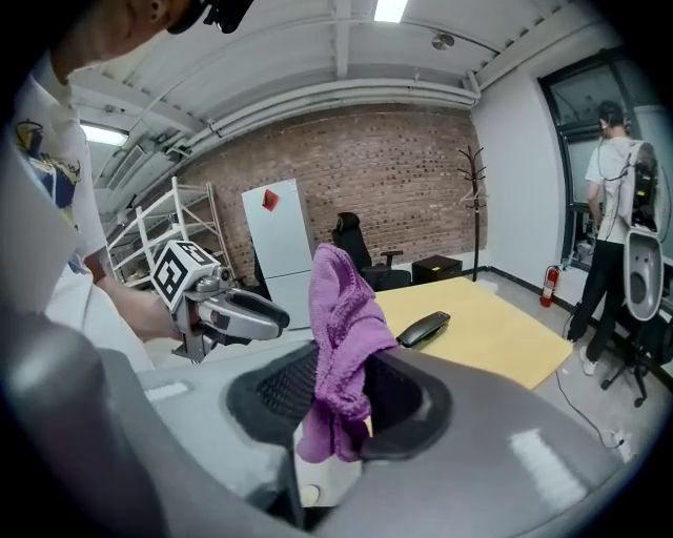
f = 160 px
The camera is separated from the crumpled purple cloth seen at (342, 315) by 0.10 m.
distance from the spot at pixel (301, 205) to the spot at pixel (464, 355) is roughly 1.46 m
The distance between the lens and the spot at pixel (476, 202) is 1.41 m.
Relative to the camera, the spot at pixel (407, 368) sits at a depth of 0.06 m.
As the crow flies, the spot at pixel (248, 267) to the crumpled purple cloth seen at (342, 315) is 2.39 m.
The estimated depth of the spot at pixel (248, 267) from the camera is 2.10 m.
